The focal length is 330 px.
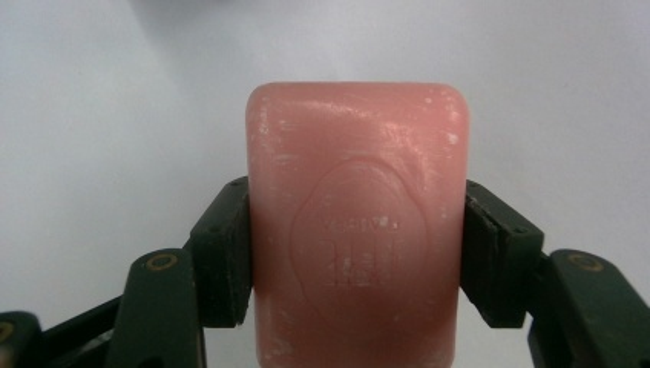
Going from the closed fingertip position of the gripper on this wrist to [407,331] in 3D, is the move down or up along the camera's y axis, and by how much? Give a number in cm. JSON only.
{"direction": "down", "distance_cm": 3.0}

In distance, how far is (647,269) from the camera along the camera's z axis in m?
0.155

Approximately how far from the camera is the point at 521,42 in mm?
150

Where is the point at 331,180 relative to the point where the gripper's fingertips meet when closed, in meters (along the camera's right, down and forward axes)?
(-0.007, -0.007, -0.037)

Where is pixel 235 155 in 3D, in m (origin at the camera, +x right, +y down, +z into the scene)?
(-0.042, -0.013, 0.158)

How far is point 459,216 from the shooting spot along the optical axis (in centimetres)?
8.0

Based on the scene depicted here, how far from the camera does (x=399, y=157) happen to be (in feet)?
0.244

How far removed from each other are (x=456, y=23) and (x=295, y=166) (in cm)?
12.1

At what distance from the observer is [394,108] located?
0.074 metres

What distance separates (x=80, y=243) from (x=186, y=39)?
0.370 ft

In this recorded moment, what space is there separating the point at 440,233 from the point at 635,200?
13.8cm

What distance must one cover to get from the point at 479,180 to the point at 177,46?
0.507ft

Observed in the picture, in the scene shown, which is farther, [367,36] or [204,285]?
[367,36]

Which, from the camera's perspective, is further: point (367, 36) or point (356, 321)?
point (367, 36)

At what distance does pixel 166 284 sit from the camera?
0.199 ft

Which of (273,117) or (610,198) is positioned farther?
(610,198)

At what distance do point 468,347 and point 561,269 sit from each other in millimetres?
120

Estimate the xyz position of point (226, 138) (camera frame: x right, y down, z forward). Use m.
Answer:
(-0.047, -0.021, 0.158)

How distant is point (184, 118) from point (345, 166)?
113mm

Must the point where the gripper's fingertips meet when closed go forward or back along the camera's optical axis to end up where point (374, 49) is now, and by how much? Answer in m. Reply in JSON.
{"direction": "forward", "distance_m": 0.040}

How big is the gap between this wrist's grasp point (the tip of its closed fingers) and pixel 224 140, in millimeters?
77

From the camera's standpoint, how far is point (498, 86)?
152 millimetres

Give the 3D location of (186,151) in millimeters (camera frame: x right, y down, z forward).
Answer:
(-66, -16, 159)

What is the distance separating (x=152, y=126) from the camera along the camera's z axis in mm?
159

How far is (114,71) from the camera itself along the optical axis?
0.158 m
